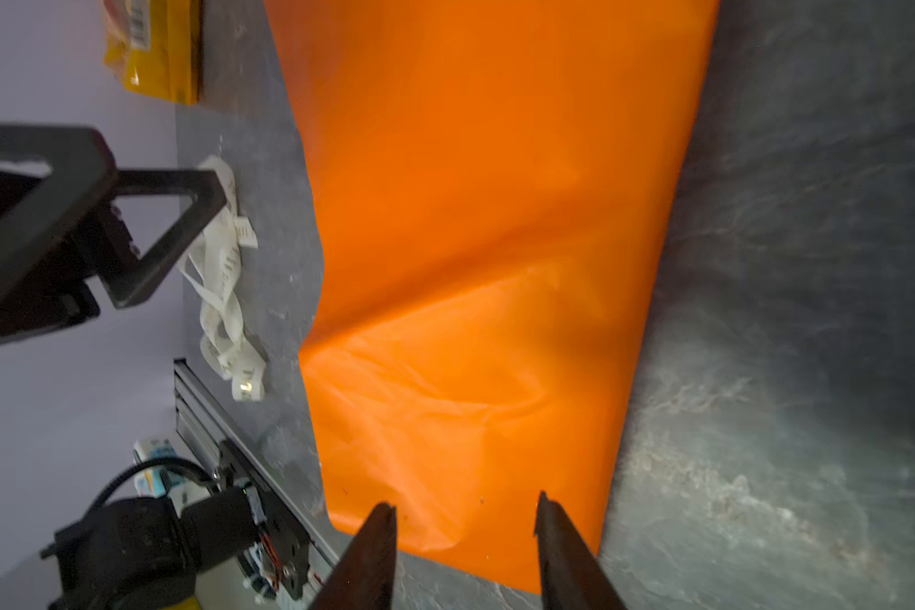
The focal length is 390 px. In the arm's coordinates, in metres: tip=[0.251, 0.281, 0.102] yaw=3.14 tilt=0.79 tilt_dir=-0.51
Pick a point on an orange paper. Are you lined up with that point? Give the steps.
Orange paper: pixel (492, 94)
Where the gripper would land if lowered vertically: (574, 435)
Error right in the image ≈ -0.031 m
Error up in the image ≈ 0.114 m
Image right, in the arm's axes = (cos(yaw), sin(yaw)) = (cos(3.14), sin(3.14)) = (-1.000, 0.002)
Image up, in the arm's axes = (-sin(yaw), cos(yaw)) = (-0.002, -1.000)
Move = error right · image right + error up · image up = -0.031 · (-1.000, 0.002) + 0.114 · (-0.002, -1.000) = (0.031, -0.114) m
Goal = tip + move = (0.251, 0.281) + (0.031, -0.114) = (0.282, 0.167) m
Length of the move = √(0.031² + (-0.114)²) = 0.118 m
Lined up (within 0.02 m)? 0.118 ≥ 0.02, so no
